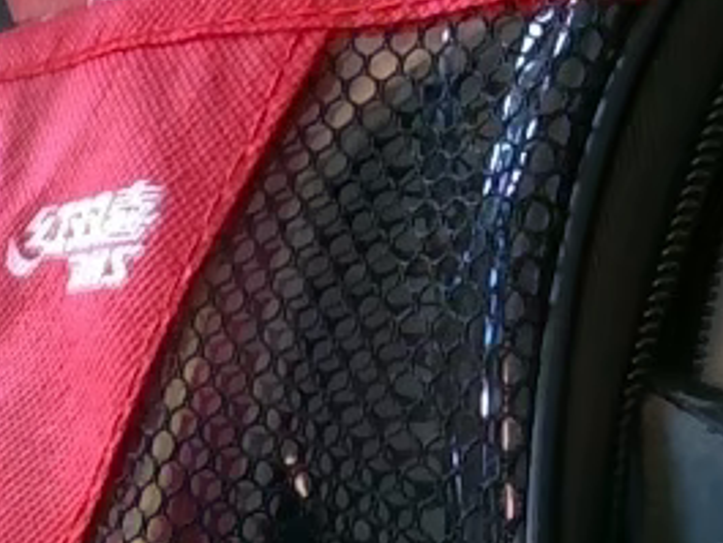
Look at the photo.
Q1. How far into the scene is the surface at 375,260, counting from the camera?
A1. 136 millimeters.

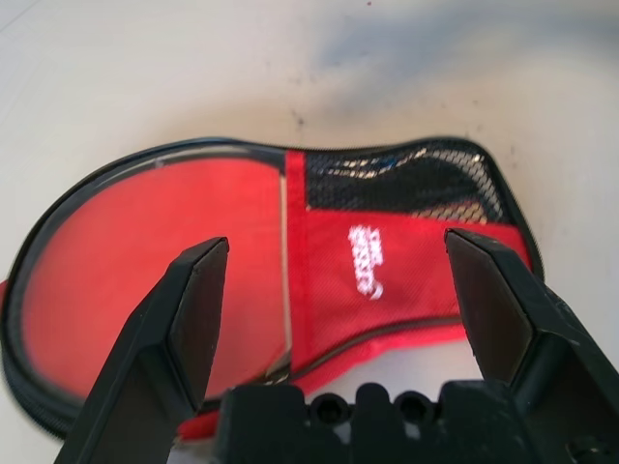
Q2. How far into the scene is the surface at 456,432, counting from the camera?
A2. 57 millimeters.

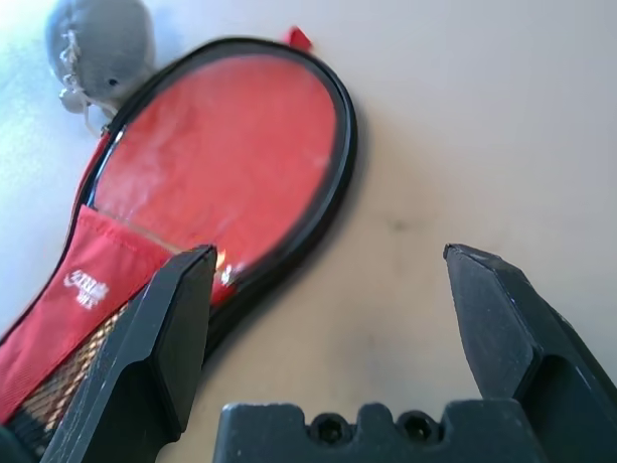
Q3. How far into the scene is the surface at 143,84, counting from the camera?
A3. 295 millimeters.

